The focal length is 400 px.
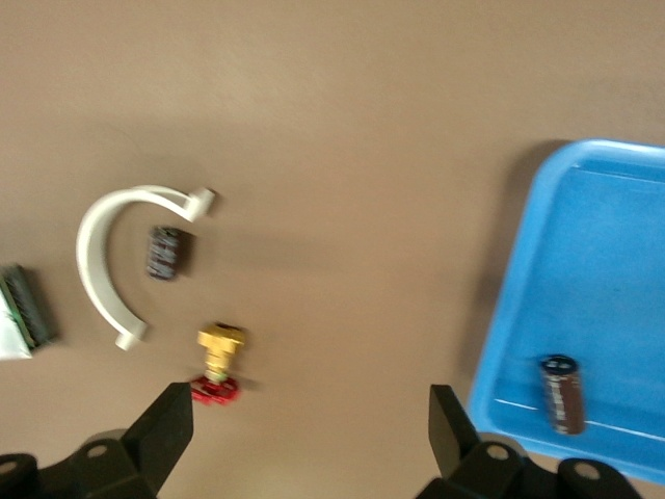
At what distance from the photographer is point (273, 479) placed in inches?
18.30

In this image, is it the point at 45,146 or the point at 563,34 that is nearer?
the point at 563,34

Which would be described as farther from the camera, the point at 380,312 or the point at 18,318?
the point at 18,318

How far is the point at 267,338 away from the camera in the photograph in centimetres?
40.6

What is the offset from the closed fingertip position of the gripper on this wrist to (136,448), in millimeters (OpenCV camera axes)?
(-46, -7, -51)

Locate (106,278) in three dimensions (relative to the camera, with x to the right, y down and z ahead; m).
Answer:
(-0.242, 0.025, 0.423)

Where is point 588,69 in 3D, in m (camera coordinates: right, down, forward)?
(0.179, -0.131, 0.283)

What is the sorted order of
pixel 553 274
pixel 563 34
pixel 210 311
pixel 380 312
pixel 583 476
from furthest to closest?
pixel 210 311 → pixel 380 312 → pixel 553 274 → pixel 563 34 → pixel 583 476

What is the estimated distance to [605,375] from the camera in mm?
345

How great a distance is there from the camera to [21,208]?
0.42 m

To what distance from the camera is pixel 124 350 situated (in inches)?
17.80

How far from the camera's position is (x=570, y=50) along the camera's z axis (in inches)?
11.08

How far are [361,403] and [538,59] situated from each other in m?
0.34

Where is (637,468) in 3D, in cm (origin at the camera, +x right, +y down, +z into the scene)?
(25.2, 17.9, 33.5)

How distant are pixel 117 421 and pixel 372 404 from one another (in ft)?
1.05

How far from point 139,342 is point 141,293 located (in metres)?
0.06

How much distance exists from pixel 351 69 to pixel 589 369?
1.058 ft

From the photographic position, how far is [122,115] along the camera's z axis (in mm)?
366

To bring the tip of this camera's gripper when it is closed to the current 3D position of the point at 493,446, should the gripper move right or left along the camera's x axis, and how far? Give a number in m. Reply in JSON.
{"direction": "right", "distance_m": 0.052}

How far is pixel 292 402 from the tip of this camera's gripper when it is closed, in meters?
0.28

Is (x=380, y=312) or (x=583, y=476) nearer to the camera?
(x=583, y=476)

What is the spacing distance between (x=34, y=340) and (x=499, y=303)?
48.0 centimetres

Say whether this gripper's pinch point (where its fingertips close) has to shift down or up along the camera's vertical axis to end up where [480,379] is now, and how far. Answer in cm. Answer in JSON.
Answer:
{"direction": "down", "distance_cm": 4.4}

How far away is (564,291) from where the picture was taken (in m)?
0.33

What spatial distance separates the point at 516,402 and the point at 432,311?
0.12 m

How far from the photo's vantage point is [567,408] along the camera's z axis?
1.076 ft

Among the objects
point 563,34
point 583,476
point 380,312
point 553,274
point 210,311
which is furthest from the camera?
point 210,311
